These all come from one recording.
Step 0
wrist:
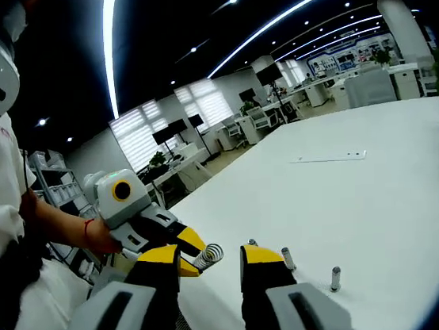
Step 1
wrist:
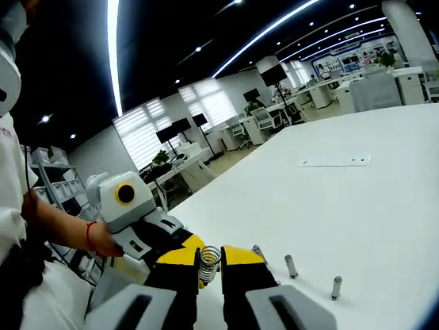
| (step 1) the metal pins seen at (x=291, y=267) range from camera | 21.0 cm. |
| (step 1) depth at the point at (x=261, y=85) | 641.3 cm. |
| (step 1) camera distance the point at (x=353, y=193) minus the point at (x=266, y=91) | -605.0 cm. |
